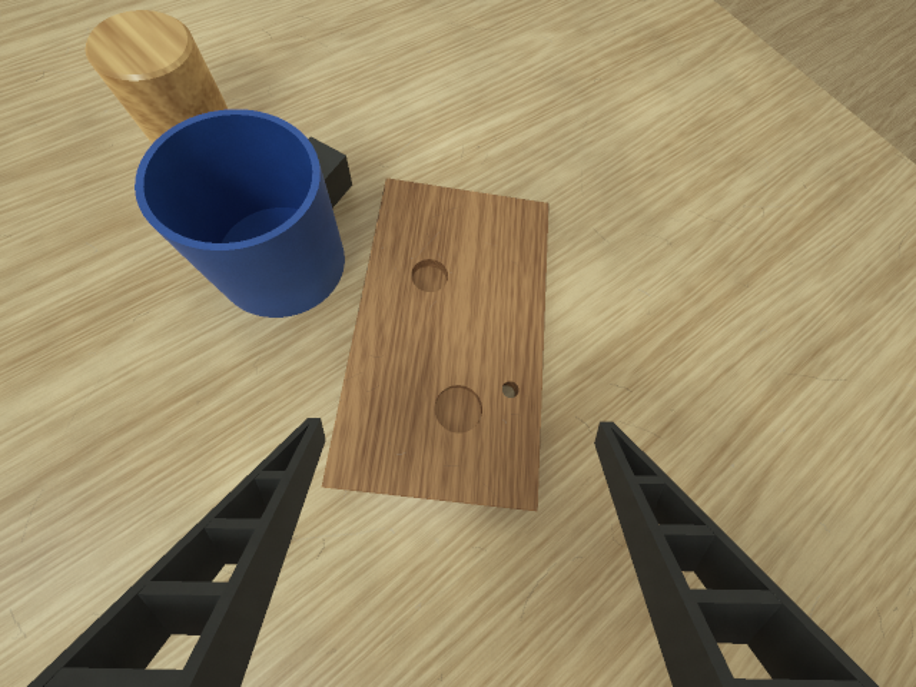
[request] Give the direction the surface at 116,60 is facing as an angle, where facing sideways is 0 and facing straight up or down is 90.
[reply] ~90 deg
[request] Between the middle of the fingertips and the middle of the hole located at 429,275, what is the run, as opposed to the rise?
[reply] ~3 inches
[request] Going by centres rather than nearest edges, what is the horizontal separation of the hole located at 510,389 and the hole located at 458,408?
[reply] ~1 inch
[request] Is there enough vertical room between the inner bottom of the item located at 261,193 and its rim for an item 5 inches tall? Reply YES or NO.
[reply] NO
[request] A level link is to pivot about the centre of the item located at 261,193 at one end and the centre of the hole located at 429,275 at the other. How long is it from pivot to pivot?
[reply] ~3 inches
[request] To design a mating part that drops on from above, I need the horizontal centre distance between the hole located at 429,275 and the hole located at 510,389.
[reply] ~3 inches
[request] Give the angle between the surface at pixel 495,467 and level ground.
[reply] ~0 deg
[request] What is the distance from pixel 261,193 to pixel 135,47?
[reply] ~3 inches
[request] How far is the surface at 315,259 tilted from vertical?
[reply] ~1 deg
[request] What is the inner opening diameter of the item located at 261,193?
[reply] ~2 inches
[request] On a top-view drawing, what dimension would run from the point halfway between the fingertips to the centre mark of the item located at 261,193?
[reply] ~5 inches
